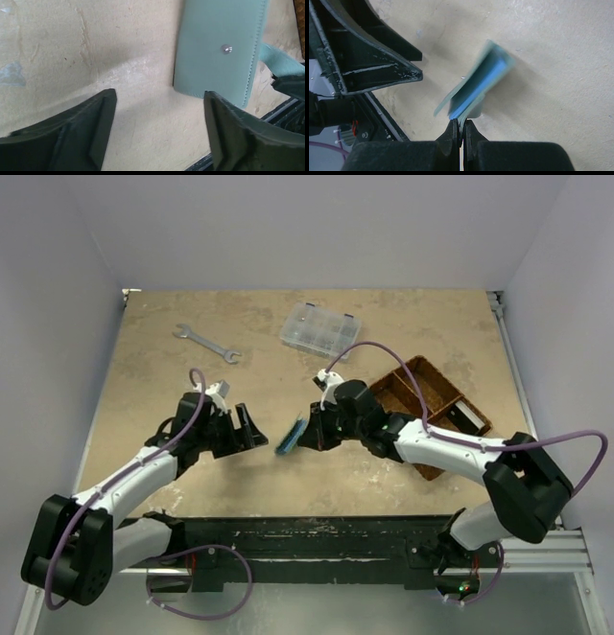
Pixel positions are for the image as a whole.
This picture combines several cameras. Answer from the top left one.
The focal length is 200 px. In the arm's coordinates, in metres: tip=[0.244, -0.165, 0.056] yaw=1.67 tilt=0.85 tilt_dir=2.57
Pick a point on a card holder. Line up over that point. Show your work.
Card holder: at (221, 41)
Spot straight below the gripper: (131, 78)
Error right in the image ≈ 0.070 m
Error up in the image ≈ 0.034 m
Image right, in the arm's axes = (cos(yaw), sin(yaw)) = (cos(1.67), sin(1.67)) = (-0.099, 0.995)
Image up, in the arm's axes = (-sin(yaw), cos(yaw)) = (-0.995, -0.099)
Move = error right × image right + error up × image up = 0.070 × (-0.099, 0.995) + 0.034 × (-0.995, -0.099) = (-0.041, 0.066) m
Goal = tip + move = (0.244, -0.165) + (-0.041, 0.066) = (0.203, -0.099) m
Distance to move = √((-0.041)² + 0.066²) = 0.078 m
Lined up already (within 0.02 m)? 0.078 ≥ 0.02, so no
